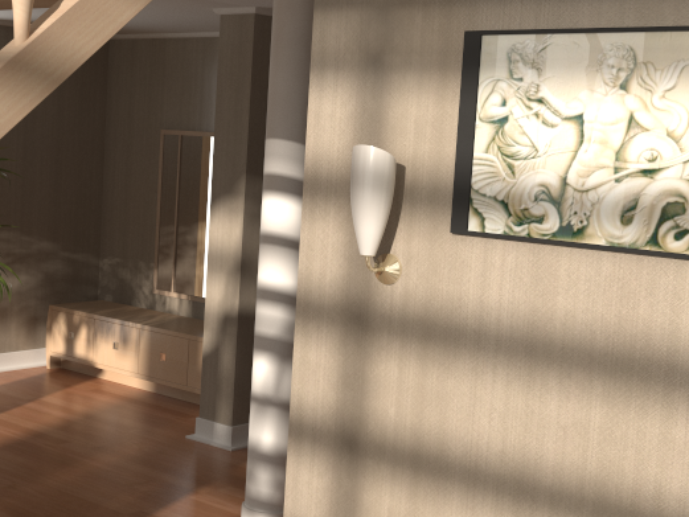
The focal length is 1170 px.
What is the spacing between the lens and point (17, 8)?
240cm

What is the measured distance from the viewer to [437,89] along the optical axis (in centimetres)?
293

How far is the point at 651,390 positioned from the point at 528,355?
0.30 metres

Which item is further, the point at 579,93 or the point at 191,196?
the point at 191,196

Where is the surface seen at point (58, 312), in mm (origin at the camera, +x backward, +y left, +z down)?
(-8060, 1995, 381)

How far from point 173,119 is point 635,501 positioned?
19.4 ft

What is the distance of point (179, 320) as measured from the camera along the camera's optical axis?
308 inches

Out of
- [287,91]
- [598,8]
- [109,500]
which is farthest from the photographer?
[109,500]

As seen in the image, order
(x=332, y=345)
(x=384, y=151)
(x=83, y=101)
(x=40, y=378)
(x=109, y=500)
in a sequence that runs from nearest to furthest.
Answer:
(x=384, y=151) → (x=332, y=345) → (x=109, y=500) → (x=40, y=378) → (x=83, y=101)

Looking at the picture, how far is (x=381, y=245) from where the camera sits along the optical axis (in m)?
3.05

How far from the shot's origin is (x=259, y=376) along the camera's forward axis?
4.98m

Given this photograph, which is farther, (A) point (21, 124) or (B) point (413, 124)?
(A) point (21, 124)

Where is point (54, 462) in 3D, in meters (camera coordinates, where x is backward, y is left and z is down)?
(-5.91, 1.48, 1.05)

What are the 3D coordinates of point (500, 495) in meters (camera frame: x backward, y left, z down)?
(-2.87, -0.37, 0.57)

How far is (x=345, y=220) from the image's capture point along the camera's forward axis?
10.2 ft

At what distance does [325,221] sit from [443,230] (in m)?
0.37

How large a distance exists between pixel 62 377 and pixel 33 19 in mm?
2422

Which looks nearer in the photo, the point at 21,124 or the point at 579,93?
the point at 579,93

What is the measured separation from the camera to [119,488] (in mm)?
5567

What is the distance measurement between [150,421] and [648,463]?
4.66 metres

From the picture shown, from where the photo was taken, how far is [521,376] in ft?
9.26

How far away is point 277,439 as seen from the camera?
4995 millimetres

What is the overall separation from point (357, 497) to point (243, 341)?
11.1ft
